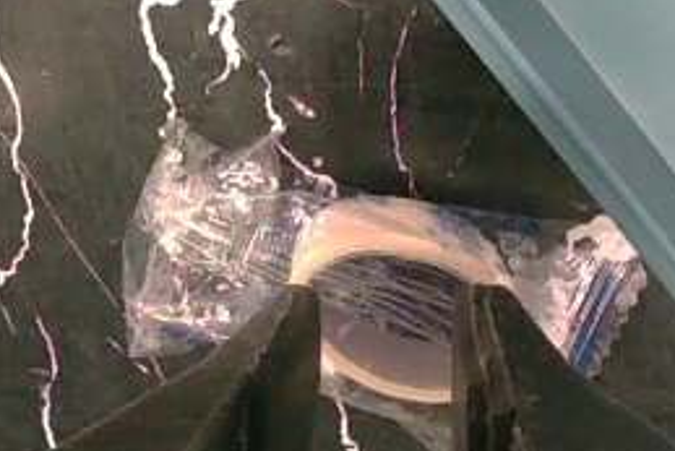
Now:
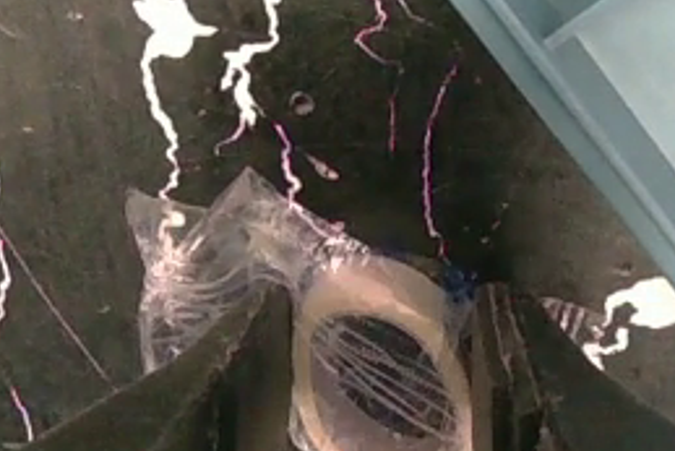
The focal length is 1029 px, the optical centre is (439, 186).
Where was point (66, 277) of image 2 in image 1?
[81, 210]
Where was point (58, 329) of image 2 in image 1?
[75, 260]
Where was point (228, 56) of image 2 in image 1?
[214, 3]
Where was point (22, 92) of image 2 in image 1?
[39, 39]
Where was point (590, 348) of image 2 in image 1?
[557, 287]
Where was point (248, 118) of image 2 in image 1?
[234, 60]
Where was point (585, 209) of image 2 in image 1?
[541, 145]
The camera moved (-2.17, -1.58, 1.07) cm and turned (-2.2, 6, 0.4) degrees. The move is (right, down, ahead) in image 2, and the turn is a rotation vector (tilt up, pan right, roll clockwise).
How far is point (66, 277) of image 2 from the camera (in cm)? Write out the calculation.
Same point in image 1: (81, 210)
Lens distortion: small
Corrected for the turn = (81, 210) rotated by (2.2, -6, -0.4) degrees = (-45, 174)
Shift in x = -45 - 66 = -111 px
Pixels from centre = -45 - 439 = -484 px
Depth = (focal length * move right - pixels from centre * move ahead) / shift = (1029 * (-2.17) - (-484) * 1.07) / (-111) = (-2232.93 - (-517.88)) / (-111) = -1715.05 / (-111) = 15.5 cm
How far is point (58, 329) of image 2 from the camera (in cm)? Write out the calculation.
Same point in image 1: (75, 260)
Lens distortion: small
Corrected for the turn = (75, 260) rotated by (2.2, -6, -0.4) degrees = (-50, 226)
Shift in x = -50 - 58 = -108 px
Pixels from centre = -50 - 439 = -489 px
Depth = (focal length * move right - pixels from centre * move ahead) / shift = (1029 * (-2.17) - (-489) * 1.07) / (-108) = (-2232.93 - (-523.23)) / (-108) = -1709.7 / (-108) = 15.8 cm
